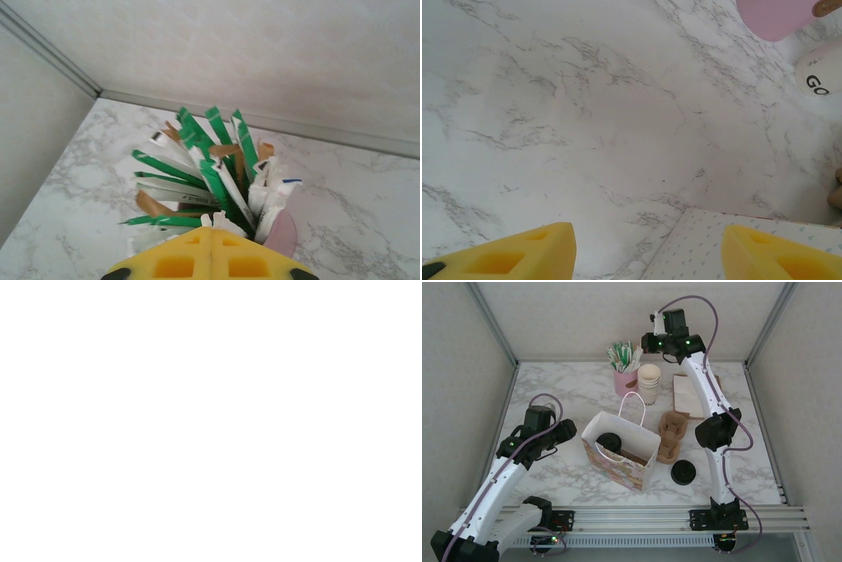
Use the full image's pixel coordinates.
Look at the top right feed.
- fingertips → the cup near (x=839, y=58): 366 mm
